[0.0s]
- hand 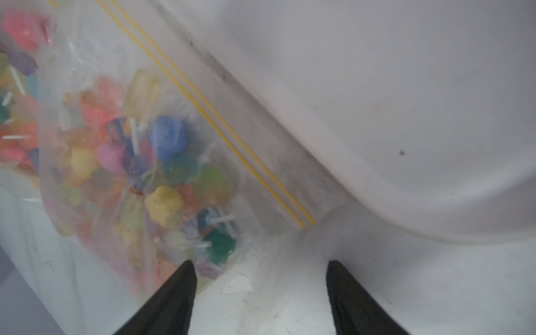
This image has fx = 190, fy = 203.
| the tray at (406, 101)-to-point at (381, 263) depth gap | 2.2 cm. |
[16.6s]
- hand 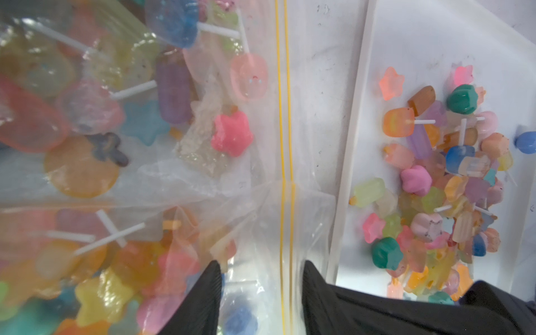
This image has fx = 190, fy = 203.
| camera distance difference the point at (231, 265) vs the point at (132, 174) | 2.1 cm. |
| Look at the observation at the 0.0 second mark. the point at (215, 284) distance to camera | 13.8 cm. |
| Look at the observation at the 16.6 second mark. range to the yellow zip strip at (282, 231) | 12.6 cm. |
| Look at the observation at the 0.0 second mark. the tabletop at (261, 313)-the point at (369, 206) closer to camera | The point at (369, 206). |
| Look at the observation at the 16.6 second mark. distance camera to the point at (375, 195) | 14.7 cm. |
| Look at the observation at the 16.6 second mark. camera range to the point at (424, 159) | 15.3 cm. |
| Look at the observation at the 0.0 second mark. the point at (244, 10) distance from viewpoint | 7.6 cm. |
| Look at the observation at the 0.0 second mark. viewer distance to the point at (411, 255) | 8.0 cm. |
